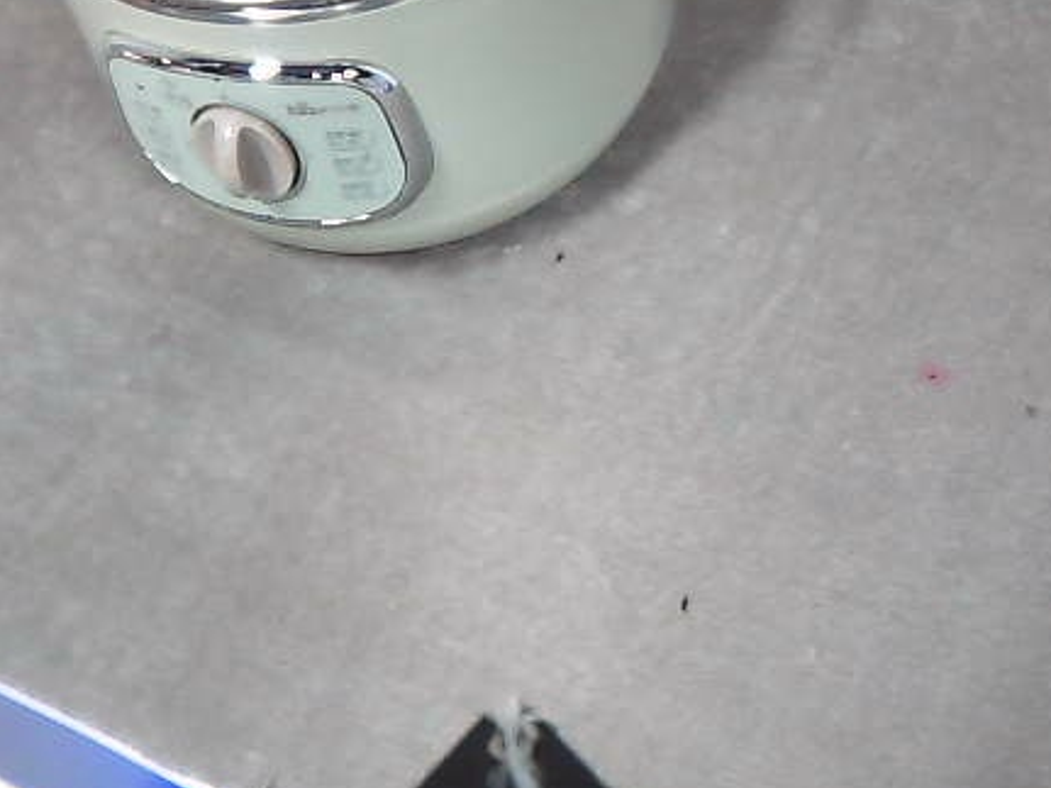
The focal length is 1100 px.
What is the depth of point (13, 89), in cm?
54.1
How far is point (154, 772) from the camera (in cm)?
39.1
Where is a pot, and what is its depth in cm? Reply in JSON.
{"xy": [454, 93], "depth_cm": 38.3}
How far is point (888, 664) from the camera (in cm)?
37.5
